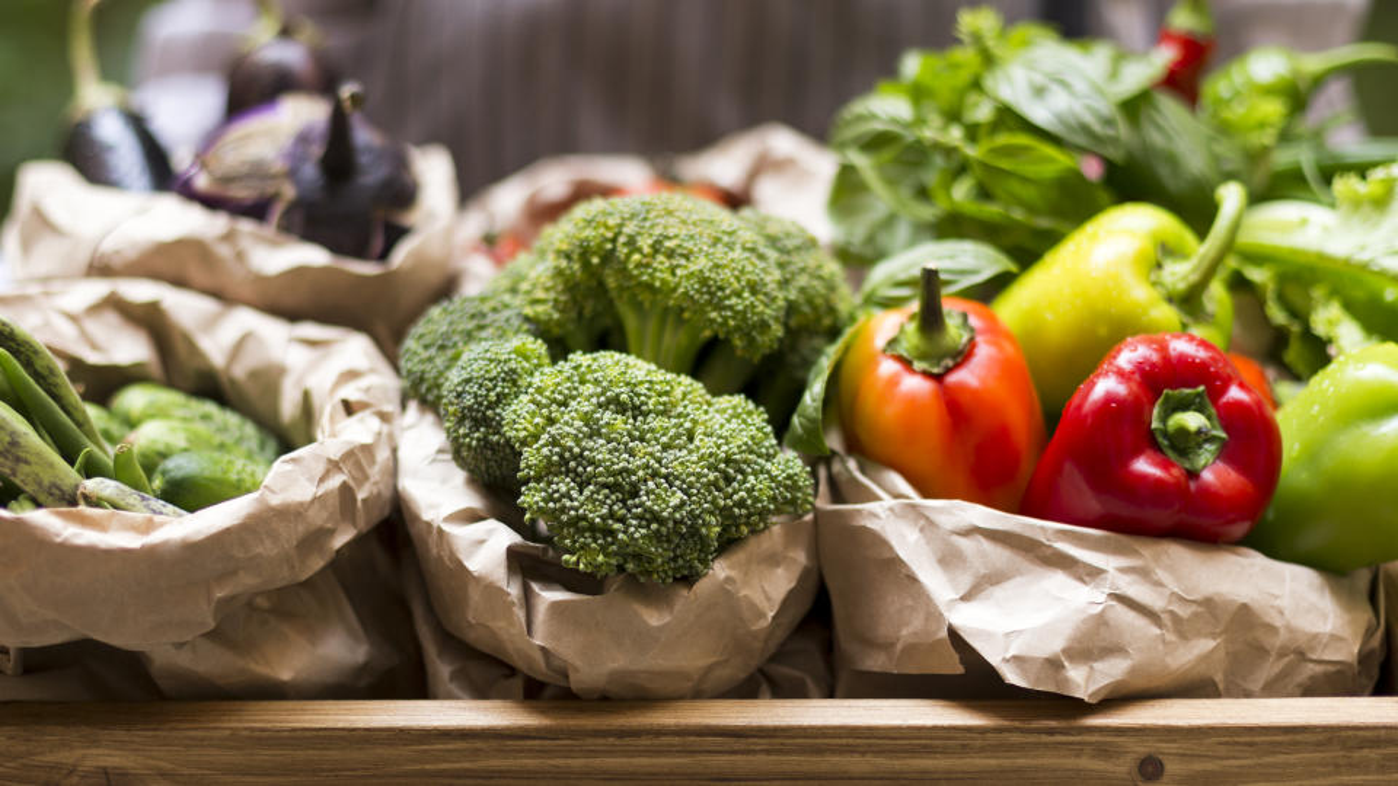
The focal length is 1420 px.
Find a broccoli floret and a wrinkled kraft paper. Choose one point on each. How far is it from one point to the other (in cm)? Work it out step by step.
Broccoli floret: at (647, 467), depth ~ 44.8 cm
Wrinkled kraft paper: at (1078, 604), depth ~ 44.7 cm
Difference in the image plane ~ 14.2 cm
Depth difference = 44.8 - 44.7 = 0.1 cm
Straight-line distance = sqrt(difference in the image plane**2 + depth difference**2) = sqrt(14.2**2 + 0.1**2) = 14.2 cm
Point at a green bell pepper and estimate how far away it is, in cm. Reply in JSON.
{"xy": [1120, 290], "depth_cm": 52.3}
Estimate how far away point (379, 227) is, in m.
0.619
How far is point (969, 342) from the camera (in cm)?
50.1
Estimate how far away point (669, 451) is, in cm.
45.5
